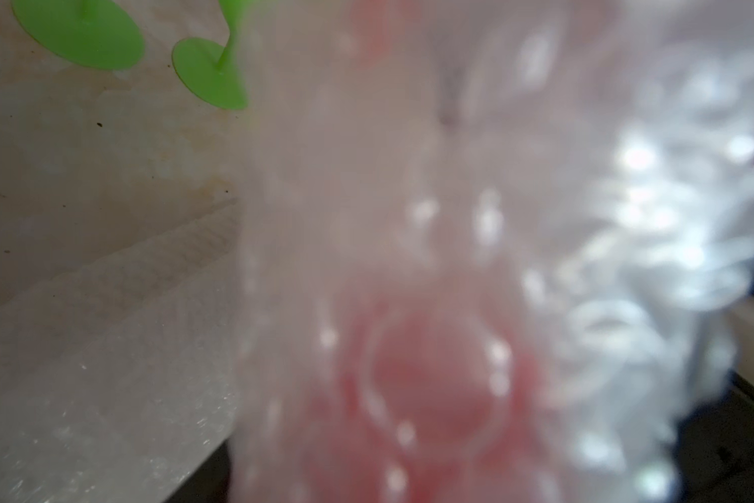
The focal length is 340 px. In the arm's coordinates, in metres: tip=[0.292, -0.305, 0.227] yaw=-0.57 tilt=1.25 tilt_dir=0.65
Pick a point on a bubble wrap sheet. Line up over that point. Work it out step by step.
Bubble wrap sheet: at (77, 395)
Where the gripper would land: (169, 451)
Error right in the image ≈ -0.054 m
Error up in the image ≈ 0.023 m
Image right, in the arm's axes = (cos(yaw), sin(yaw)) = (cos(-0.57), sin(-0.57)) = (0.842, -0.540)
Image up, in the arm's axes = (-sin(yaw), cos(yaw)) = (0.540, 0.842)
Move = error right × image right + error up × image up = -0.054 × (0.842, -0.540) + 0.023 × (0.540, 0.842) = (-0.033, 0.049) m
Target = tip + move = (0.292, -0.305) + (-0.033, 0.049) = (0.259, -0.256) m
Distance to move = √((-0.033)² + 0.049²) = 0.059 m
Lined up before the move (within 0.02 m)? 0.059 ≥ 0.02, so no
